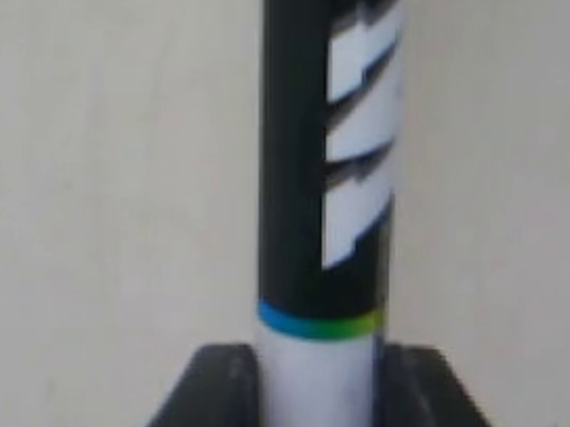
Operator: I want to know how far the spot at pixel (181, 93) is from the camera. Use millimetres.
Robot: 155 mm
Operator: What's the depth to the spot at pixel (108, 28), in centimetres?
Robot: 15.3 cm
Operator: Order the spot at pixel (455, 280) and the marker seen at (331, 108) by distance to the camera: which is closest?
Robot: the marker seen at (331, 108)
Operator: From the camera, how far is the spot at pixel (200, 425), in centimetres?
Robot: 9.6 cm
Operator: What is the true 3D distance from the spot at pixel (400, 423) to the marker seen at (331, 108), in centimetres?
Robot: 3.1 cm
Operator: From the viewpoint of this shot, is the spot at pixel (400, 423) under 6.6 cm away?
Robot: no
